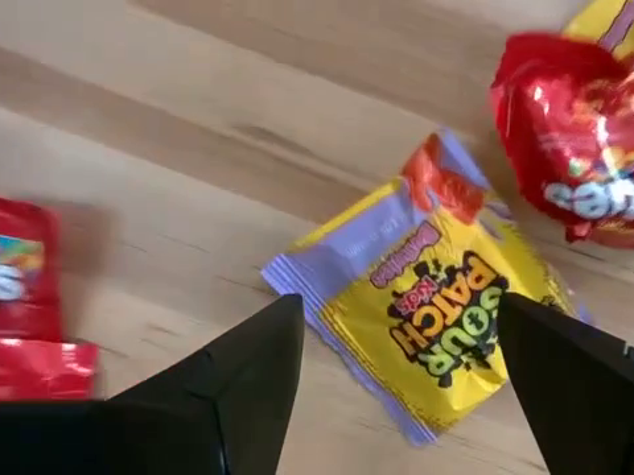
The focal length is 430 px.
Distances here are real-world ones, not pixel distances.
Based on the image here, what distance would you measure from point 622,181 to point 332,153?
0.085 m

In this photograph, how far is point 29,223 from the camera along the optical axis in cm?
13.8

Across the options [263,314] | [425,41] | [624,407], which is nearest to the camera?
[624,407]

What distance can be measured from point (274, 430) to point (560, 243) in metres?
0.110

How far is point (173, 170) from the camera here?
144mm

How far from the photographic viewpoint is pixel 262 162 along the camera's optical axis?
0.141 metres

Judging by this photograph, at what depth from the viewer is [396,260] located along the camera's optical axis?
0.132 meters

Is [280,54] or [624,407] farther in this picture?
[280,54]

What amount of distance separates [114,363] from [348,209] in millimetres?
94

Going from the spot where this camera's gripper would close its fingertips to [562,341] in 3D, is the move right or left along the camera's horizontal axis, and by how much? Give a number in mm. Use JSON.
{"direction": "right", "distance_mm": 21}

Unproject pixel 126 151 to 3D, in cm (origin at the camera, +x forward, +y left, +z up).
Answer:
(14.4, 6.0, 2.8)

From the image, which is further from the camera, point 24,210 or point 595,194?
point 24,210

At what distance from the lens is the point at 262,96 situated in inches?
5.48

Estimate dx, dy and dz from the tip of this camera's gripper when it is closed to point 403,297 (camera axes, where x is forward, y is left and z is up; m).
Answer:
(0.026, -0.004, 0.000)

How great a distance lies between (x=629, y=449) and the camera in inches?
2.21

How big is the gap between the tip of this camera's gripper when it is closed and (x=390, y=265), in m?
0.027

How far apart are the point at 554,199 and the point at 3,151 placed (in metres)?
0.169

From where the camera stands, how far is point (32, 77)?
0.472 ft

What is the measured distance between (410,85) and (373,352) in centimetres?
8.8

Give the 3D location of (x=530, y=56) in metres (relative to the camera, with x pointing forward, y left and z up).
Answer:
(0.111, -0.059, 0.050)

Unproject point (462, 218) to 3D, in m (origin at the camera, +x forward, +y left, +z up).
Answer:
(0.128, -0.045, 0.006)

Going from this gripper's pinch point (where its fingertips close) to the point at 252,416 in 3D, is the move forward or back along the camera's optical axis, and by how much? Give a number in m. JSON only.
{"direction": "back", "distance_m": 0.035}

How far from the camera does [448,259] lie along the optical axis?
0.129 meters

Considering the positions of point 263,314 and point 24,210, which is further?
point 24,210

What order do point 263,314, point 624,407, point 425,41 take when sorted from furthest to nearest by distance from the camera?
point 425,41 → point 263,314 → point 624,407

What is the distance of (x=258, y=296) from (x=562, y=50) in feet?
0.386

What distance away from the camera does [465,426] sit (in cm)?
14.4
